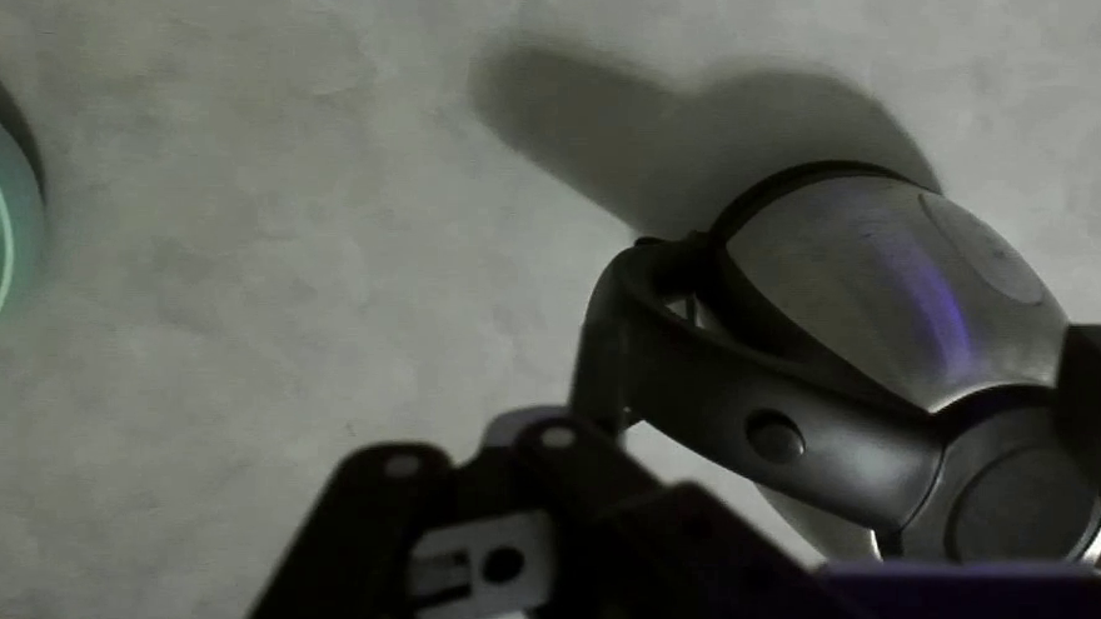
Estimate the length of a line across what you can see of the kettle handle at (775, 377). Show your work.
True size ≈ 12.7 cm
Edge pixels: (588, 308), (941, 439)
Size in the image = √((941 − 588)² + (439 − 308)²) = 377 px
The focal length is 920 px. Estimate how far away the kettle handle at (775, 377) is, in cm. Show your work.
Distance from the camera = focal length × true size / size in the image = 920 × 12.7 / 377 = 31.0 cm
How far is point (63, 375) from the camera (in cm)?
49.5
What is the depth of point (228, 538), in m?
0.53
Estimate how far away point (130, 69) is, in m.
0.46
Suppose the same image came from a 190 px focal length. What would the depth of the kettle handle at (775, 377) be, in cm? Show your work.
Distance from the camera = focal length × true size / size in the image = 190 × 12.7 / 377 = 6.4 cm
